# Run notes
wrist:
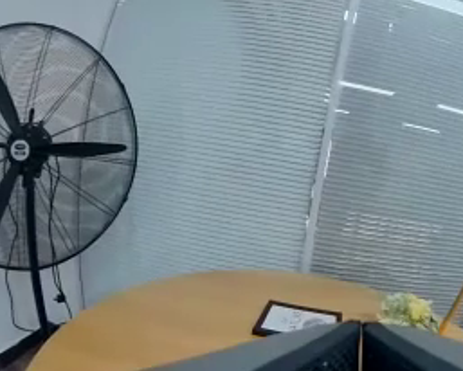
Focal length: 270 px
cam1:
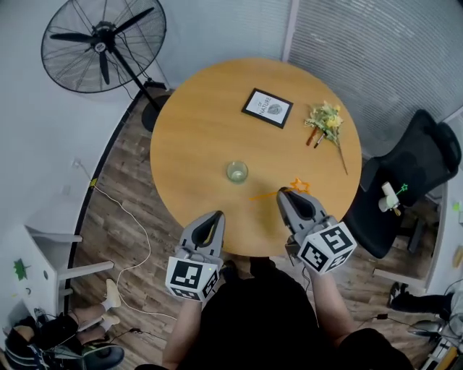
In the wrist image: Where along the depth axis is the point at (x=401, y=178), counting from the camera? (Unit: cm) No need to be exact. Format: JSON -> {"answer_cm": 88}
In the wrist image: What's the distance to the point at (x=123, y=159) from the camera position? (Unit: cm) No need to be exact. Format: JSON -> {"answer_cm": 105}
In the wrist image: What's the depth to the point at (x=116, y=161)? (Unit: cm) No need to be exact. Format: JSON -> {"answer_cm": 105}
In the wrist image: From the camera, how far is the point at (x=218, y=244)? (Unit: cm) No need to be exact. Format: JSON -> {"answer_cm": 113}
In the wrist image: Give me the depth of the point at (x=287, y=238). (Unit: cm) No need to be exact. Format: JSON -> {"answer_cm": 104}
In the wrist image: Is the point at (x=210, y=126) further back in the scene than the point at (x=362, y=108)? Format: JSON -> {"answer": true}
